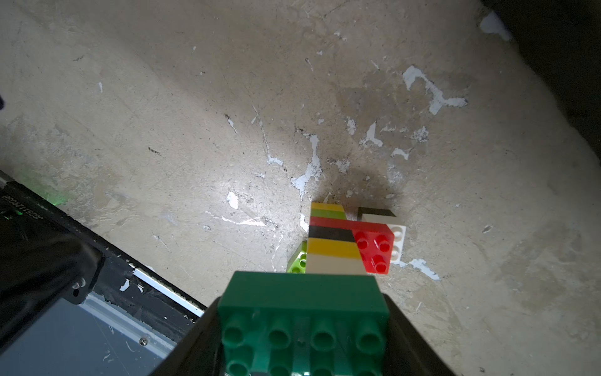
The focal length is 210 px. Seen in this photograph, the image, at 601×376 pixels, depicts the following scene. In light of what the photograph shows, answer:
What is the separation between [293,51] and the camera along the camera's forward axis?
0.187m

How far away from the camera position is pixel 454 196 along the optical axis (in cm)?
20.3

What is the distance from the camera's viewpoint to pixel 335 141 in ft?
0.659

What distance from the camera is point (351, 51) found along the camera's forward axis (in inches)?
7.25

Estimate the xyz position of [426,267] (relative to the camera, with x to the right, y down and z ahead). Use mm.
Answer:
(133, 78, 221)

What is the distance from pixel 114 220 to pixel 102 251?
0.133 feet

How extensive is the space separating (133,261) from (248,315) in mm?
249

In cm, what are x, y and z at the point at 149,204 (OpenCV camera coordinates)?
(-16.2, 1.8, 23.0)

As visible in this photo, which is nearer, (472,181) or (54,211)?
(472,181)

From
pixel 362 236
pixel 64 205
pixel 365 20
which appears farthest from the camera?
pixel 64 205

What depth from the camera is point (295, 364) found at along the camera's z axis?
0.080m

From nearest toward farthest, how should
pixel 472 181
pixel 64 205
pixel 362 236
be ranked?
pixel 362 236 → pixel 472 181 → pixel 64 205

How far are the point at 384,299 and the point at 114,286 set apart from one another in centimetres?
31.5

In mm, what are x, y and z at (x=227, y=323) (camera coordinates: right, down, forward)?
(-26, 47, 78)

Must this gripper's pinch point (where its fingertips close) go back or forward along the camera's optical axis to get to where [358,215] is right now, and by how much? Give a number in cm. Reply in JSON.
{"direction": "forward", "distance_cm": 11.6}

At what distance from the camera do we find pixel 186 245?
0.778 feet

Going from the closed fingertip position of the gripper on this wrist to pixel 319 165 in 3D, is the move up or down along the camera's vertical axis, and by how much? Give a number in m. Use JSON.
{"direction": "up", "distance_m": 0.070}

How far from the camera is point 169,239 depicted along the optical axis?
237 mm

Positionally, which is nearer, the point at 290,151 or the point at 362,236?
the point at 362,236

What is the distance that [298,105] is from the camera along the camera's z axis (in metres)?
0.197

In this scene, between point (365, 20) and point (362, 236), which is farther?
point (365, 20)

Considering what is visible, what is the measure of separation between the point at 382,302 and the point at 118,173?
0.273m

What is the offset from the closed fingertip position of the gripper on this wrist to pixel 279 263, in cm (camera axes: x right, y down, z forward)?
(-2.2, 2.8, 13.7)

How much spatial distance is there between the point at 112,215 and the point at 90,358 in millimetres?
193

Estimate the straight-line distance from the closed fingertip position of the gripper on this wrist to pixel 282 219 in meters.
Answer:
0.129

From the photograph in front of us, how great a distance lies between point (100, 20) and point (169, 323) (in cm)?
30.7

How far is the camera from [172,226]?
0.234 m
